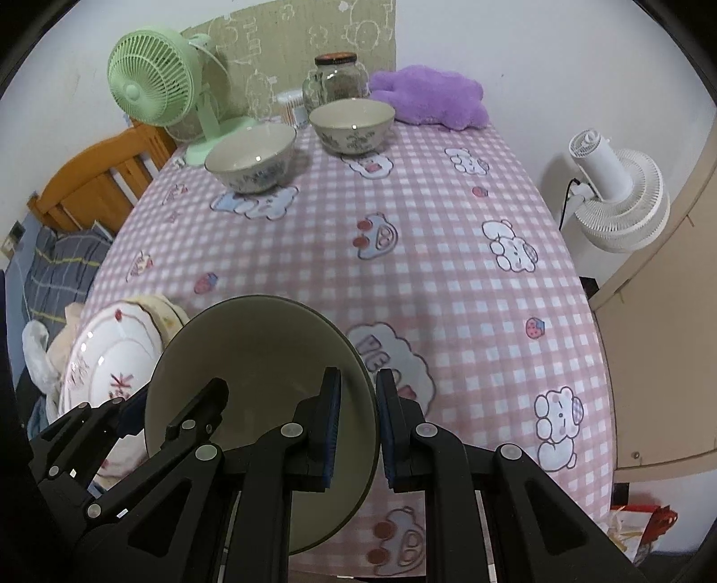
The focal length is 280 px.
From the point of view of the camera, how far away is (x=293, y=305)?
127 mm

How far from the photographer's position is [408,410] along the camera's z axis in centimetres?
9.1

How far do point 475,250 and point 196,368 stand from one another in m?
0.279

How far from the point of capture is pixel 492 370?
0.217m

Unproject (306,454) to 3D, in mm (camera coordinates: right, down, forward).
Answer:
(-15, 43, 72)

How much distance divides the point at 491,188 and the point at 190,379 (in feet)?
1.322

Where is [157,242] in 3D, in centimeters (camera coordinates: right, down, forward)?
(-29.0, -9.5, 32.1)

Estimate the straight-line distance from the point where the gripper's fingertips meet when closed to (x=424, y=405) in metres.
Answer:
0.105

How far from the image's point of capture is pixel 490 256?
27.3cm

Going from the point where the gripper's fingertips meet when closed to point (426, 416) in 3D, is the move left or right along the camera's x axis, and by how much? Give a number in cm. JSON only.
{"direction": "right", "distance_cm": 5.5}

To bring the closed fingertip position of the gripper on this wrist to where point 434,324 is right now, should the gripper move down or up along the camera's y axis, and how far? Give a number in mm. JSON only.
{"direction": "up", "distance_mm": 21}

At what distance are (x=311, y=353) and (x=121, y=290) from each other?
0.352 m

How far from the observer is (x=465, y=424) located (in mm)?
198

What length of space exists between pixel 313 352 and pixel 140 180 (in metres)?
0.849

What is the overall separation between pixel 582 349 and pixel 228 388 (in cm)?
31.7

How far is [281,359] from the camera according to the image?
0.140m

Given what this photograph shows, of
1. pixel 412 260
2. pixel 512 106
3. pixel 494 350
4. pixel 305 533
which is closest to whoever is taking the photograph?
pixel 305 533

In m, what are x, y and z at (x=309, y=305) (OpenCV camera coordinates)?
(-0.043, -0.002, 0.257)

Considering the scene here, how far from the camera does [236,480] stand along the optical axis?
6.4cm

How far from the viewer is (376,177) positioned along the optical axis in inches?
13.49

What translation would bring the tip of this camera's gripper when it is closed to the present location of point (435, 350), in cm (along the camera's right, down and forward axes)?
(6.7, 0.1, 10.0)

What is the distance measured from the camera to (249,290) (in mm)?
269

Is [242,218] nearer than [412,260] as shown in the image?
No

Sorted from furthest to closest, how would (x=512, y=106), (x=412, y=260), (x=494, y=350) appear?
(x=512, y=106), (x=412, y=260), (x=494, y=350)

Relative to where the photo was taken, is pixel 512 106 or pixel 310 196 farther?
pixel 512 106

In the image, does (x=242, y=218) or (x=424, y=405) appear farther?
(x=242, y=218)
